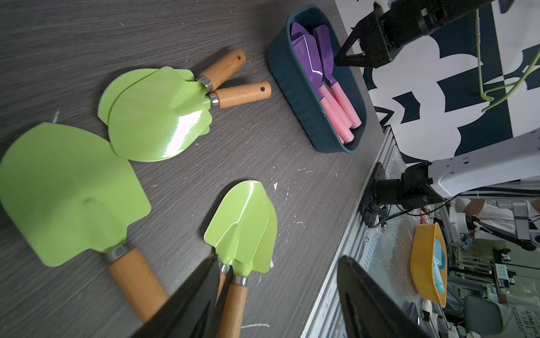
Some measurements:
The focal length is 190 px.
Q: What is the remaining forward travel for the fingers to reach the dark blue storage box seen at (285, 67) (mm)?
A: The fingertips would draw level with the dark blue storage box seen at (285, 67) after a forward move of 259mm.
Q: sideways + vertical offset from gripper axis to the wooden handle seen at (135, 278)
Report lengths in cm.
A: In the tool frame, pointing the fingers straight at the wooden handle seen at (135, 278) calls for a shift of 11.3cm to the left and 6.0cm down.
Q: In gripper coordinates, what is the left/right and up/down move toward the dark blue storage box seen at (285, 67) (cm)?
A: Aligning the claw with the dark blue storage box seen at (285, 67) in gripper coordinates takes 1.7cm to the right and 7.9cm up.
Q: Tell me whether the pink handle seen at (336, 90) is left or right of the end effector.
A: The pink handle seen at (336, 90) is positioned to the gripper's right.
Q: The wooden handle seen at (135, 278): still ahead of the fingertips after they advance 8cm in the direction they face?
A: No
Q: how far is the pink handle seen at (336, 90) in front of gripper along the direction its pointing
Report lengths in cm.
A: The approach-axis offset between the TCP and the pink handle seen at (336, 90) is 33.1cm.
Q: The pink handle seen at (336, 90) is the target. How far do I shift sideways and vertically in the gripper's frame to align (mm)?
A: To line the gripper up with the pink handle seen at (336, 90) in its own frame, it should move 123mm to the right and 38mm up.
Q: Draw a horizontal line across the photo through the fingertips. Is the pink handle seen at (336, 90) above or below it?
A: The pink handle seen at (336, 90) appears above the fingertips in the photo.
